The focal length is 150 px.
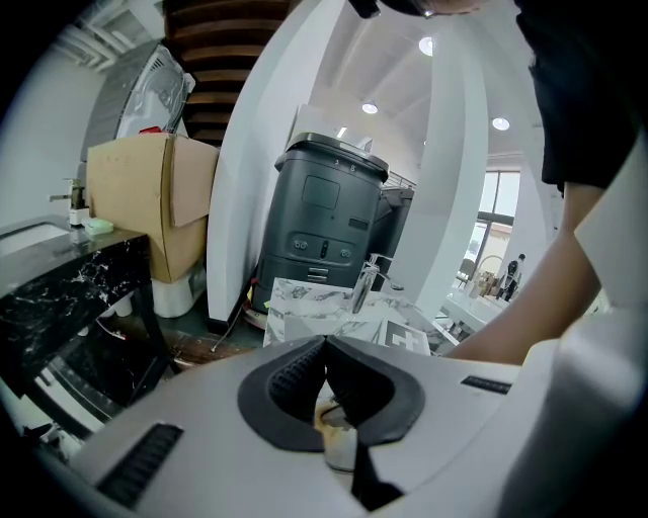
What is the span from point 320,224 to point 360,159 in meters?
0.348

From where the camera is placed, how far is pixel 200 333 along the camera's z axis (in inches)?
24.90

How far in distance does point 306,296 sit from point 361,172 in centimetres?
61.9

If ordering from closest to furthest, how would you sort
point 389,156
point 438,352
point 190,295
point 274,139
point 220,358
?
point 438,352, point 220,358, point 190,295, point 274,139, point 389,156

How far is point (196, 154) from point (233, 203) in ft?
0.735

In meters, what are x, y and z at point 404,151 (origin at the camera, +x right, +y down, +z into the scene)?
(2.633, -3.612, 4.036)

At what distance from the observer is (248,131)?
43.2 cm

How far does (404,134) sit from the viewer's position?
149.19 inches

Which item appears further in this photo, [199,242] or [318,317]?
[199,242]

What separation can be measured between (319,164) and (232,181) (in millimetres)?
362

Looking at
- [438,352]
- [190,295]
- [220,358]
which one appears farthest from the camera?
[190,295]

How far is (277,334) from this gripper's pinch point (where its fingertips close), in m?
0.149

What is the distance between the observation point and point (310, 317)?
1.143 feet

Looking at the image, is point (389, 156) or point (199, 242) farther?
point (389, 156)

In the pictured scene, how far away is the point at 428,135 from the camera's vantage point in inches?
21.49

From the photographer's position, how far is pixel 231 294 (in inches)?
27.59

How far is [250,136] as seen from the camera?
46.5 cm

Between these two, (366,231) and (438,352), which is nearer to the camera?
(438,352)

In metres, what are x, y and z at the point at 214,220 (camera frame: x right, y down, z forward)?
(-0.429, -0.162, 0.515)

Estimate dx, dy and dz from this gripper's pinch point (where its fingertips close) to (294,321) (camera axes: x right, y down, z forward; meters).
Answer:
(-0.076, 0.084, 0.225)

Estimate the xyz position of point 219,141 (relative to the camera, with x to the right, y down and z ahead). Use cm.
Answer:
(-143.1, -165.1, 153.0)

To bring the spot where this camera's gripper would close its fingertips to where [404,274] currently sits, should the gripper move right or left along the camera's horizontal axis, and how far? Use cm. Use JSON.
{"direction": "right", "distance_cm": 35.9}

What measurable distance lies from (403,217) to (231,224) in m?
0.965

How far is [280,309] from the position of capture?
28.4 centimetres

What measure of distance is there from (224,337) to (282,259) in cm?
50.5

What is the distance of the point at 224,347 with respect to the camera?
2.009ft

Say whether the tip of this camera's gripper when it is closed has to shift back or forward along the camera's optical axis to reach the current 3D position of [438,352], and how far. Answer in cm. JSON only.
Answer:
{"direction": "forward", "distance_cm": 19.6}
